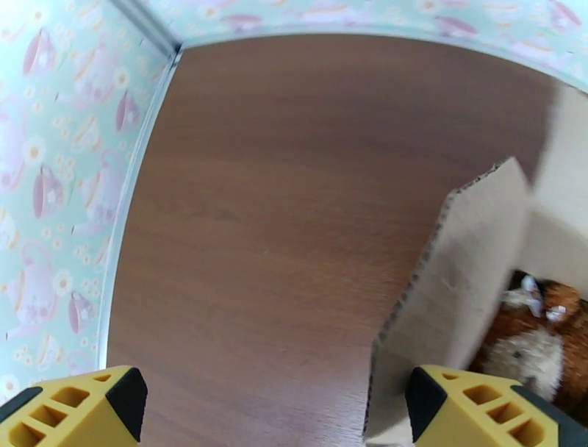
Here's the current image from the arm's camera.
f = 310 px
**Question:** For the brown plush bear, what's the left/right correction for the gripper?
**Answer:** 18.0 centimeters right, roughly.

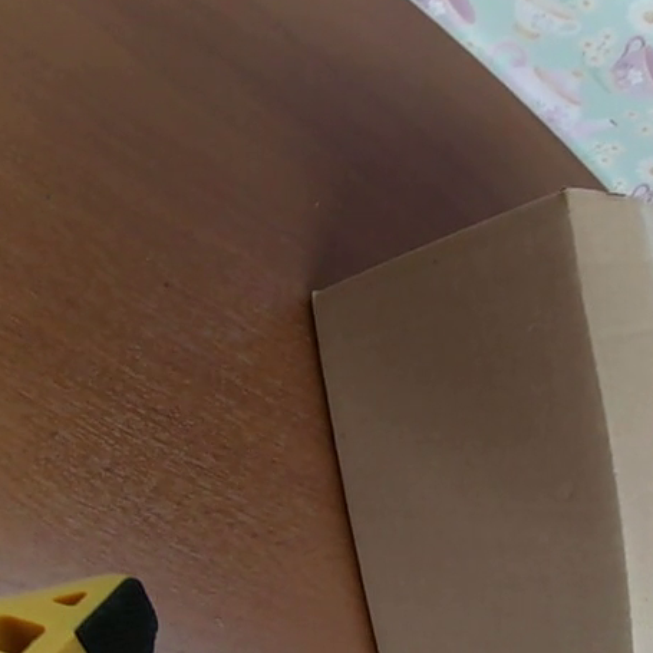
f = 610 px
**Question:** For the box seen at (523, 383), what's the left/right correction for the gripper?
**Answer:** 4.0 centimeters right, roughly.

